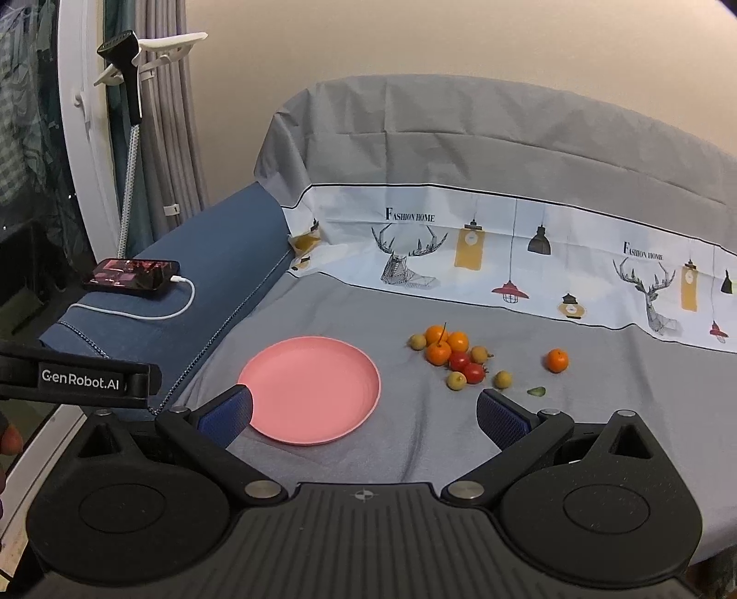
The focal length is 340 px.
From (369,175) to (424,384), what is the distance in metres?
0.501

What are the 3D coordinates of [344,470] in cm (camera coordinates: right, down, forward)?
(-2.5, 18.9, 37.4)

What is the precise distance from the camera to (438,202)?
73.5 cm

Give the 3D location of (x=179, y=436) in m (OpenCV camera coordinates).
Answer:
(-0.046, 0.032, 0.073)

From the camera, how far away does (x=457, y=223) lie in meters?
0.743

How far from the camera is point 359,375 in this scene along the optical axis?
492 millimetres

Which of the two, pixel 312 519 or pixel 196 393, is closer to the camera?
pixel 312 519

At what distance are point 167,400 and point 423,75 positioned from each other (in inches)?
32.43

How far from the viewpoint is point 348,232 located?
822 mm

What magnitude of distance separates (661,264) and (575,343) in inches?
15.76

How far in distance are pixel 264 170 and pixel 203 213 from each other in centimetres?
24.2

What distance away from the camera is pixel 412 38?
2.248 ft

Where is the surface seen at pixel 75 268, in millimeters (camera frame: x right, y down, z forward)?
(-1585, -222, 1377)

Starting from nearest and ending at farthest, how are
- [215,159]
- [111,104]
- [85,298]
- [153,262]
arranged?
[85,298], [153,262], [111,104], [215,159]

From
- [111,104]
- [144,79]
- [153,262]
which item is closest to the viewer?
[153,262]

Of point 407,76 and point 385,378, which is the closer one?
point 385,378

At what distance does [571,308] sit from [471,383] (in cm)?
32.4

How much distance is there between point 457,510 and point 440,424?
39.7 centimetres

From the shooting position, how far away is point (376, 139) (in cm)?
71.9

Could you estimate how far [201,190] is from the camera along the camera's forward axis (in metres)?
1.075

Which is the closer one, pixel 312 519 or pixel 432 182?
pixel 312 519

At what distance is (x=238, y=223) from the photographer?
63.1 centimetres

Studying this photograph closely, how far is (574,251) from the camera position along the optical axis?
0.694 metres
